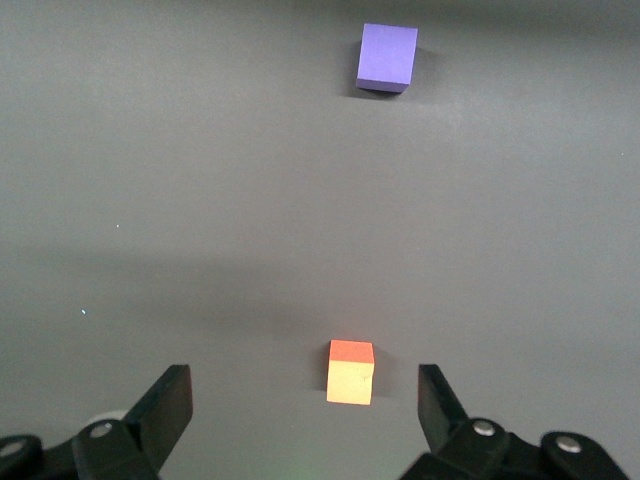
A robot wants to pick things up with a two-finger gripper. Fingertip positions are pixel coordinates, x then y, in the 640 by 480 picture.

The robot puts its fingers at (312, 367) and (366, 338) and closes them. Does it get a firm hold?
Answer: No

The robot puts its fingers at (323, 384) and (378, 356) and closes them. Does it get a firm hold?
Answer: Yes

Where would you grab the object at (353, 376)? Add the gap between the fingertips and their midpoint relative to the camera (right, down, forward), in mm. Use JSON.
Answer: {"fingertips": [[321, 368], [377, 373]], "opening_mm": 80, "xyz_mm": [38, 183, 548]}

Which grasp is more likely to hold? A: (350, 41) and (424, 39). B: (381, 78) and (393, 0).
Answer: A

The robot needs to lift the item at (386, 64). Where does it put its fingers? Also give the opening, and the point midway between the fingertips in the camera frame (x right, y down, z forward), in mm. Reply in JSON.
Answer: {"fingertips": [[351, 58], [418, 64]], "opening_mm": 81, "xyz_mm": [74, -216, 462]}

